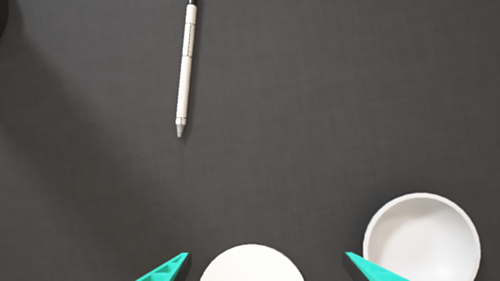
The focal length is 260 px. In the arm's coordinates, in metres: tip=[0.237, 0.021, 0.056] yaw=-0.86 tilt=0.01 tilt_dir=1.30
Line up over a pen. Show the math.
Pen: at (186, 66)
Spot straight below the gripper: (262, 225)
Error right in the image ≈ -0.061 m
Error up in the image ≈ 0.129 m
Image right, in the arm's axes = (cos(yaw), sin(yaw)) = (cos(-0.86), sin(-0.86)) = (0.652, -0.758)
Image up, in the arm's axes = (-sin(yaw), cos(yaw)) = (0.758, 0.652)
Move = error right · image right + error up · image up = -0.061 · (0.652, -0.758) + 0.129 · (0.758, 0.652) = (0.058, 0.130) m
New position = tip + move = (0.237, 0.021) + (0.058, 0.130) = (0.295, 0.151) m
Length of the move = √(0.058² + 0.130²) = 0.142 m
Lined up before moving (within 0.02 m)? 0.142 ≥ 0.02, so no
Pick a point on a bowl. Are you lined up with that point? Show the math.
Bowl: at (423, 240)
Spot straight below the gripper: (262, 225)
Error right in the image ≈ 0.129 m
Error up in the image ≈ -0.011 m
Image right, in the arm's axes = (cos(yaw), sin(yaw)) = (cos(-0.86), sin(-0.86)) = (0.652, -0.758)
Image up, in the arm's axes = (-sin(yaw), cos(yaw)) = (0.758, 0.652)
Move = error right · image right + error up · image up = 0.129 · (0.652, -0.758) + (-0.011) · (0.758, 0.652) = (0.076, -0.105) m
New position = tip + move = (0.237, 0.021) + (0.076, -0.105) = (0.313, -0.084) m
Length of the move = √(0.076² + (-0.105)²) = 0.130 m
Lined up (within 0.02 m)? 0.130 ≥ 0.02, so no
